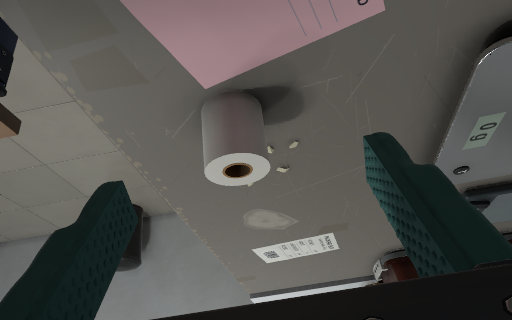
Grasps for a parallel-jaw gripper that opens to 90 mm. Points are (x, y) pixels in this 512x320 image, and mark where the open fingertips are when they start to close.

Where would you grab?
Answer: [[191, 144], [277, 136]]

